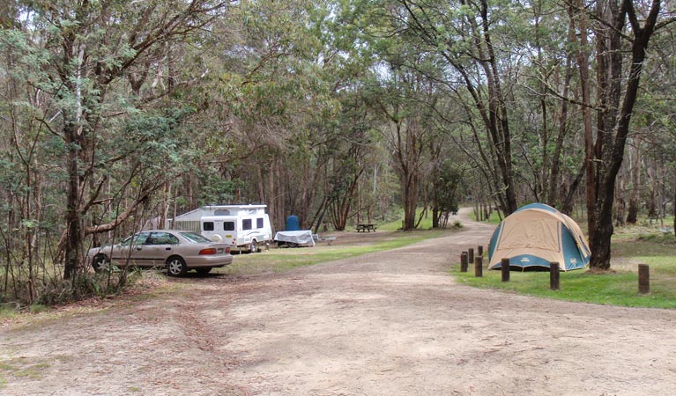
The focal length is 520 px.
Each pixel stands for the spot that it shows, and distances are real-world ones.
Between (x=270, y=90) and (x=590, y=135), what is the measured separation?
8.95 metres

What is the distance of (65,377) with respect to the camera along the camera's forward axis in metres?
5.87

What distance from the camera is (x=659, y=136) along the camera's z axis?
2236cm

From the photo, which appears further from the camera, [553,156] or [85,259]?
[553,156]

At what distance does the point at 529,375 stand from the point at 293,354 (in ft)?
9.45

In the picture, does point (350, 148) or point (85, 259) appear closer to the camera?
point (85, 259)

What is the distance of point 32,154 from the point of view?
10180mm

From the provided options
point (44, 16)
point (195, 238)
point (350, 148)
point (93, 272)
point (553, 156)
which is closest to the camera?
point (44, 16)

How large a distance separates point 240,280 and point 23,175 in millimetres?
6619

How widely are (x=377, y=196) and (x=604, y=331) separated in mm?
57244

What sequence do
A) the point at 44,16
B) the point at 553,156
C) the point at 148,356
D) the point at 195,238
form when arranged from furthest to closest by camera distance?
the point at 553,156
the point at 195,238
the point at 44,16
the point at 148,356

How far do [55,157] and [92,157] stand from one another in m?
0.95

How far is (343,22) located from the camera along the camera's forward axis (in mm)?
20422

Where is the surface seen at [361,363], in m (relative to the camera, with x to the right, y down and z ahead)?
(0.28, 1.94, 6.10)

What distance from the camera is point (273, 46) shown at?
15.3m

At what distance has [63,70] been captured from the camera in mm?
10570

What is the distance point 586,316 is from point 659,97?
48.3 ft

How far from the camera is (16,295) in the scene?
1084 cm

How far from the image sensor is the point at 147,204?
41.5ft

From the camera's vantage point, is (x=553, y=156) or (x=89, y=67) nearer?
(x=89, y=67)

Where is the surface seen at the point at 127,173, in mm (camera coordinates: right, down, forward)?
(-5357, -616, 13258)

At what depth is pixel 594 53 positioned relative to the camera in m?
18.2

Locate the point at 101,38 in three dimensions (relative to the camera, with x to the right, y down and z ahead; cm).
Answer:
(-502, -340, 1109)
